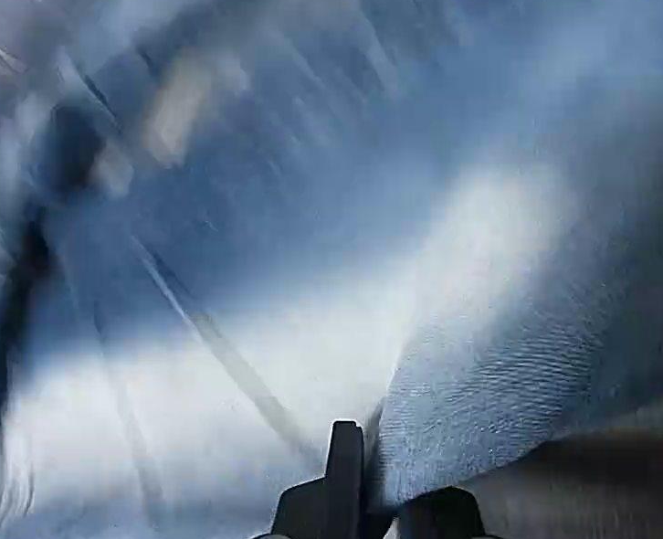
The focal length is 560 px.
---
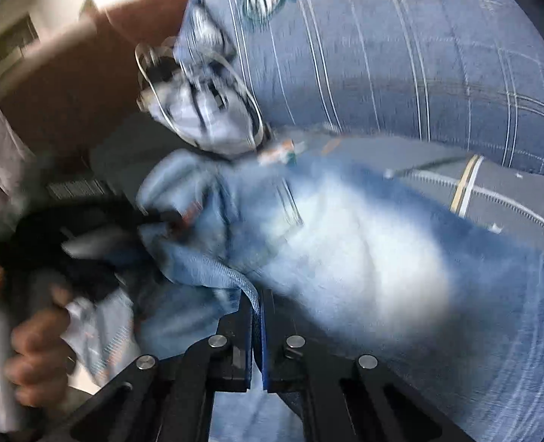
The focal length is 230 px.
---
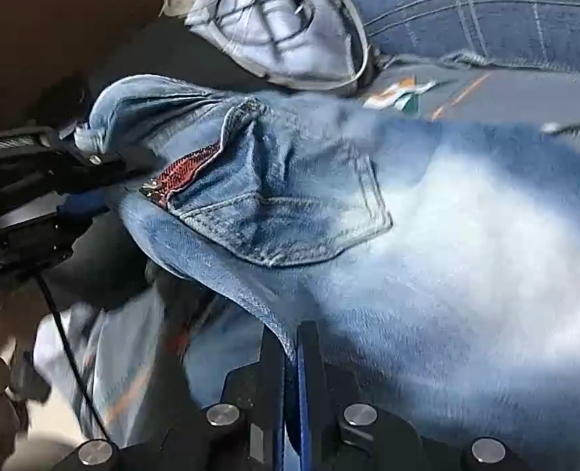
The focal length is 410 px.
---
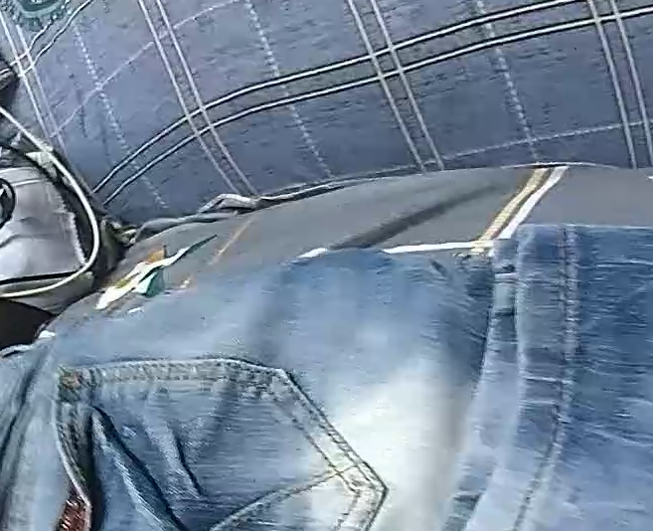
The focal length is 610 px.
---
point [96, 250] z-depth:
50 centimeters
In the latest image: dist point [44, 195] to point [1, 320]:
13 centimeters
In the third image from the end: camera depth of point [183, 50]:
36 centimeters
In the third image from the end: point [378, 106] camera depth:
32 centimeters
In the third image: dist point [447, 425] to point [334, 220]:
9 centimeters
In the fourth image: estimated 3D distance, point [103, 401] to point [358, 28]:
32 centimeters
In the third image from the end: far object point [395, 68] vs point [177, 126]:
Point [177, 126]
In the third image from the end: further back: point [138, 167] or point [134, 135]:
Point [134, 135]
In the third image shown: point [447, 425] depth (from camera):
11 centimeters
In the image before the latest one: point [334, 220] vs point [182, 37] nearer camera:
Point [334, 220]
